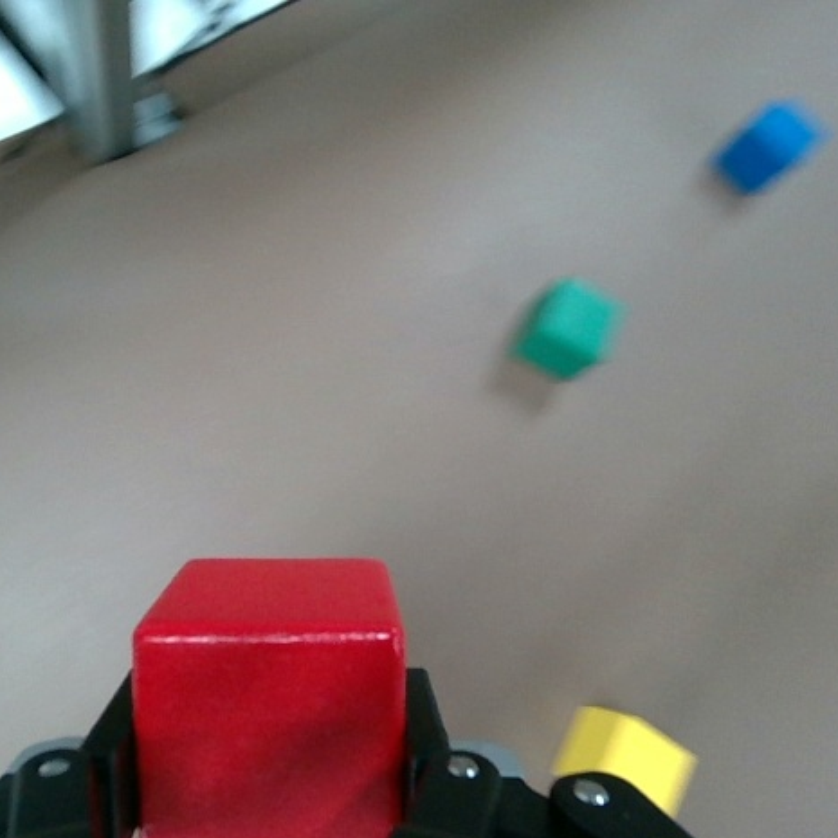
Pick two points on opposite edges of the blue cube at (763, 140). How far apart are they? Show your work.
Real span ≈ 5.0 cm
Endpoints: (748, 124), (789, 168)
Span in the image = sqrt((789 - 748)^2 + (168 - 124)^2) = 60 px
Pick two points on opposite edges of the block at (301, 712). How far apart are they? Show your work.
Real span ≈ 4.7 cm
Endpoints: (134, 712), (404, 712)
Span in the image = 404 - 134 = 270 px
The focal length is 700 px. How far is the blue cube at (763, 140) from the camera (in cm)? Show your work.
Depth = focal length * real span / span in the image = 700 * 5.0 / 60 = 58.3 cm
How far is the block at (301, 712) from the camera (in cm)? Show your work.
Depth = focal length * real span / span in the image = 700 * 4.7 / 270 = 12.2 cm
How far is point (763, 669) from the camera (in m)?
0.512
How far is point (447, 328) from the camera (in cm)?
51.7
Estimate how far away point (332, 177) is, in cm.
52.2
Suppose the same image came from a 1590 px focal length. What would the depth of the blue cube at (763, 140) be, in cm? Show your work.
Depth = focal length * real span / span in the image = 1590 * 5.0 / 60 = 132.5 cm
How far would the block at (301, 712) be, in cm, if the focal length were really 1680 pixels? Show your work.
Depth = focal length * real span / span in the image = 1680 * 4.7 / 270 = 29.2 cm
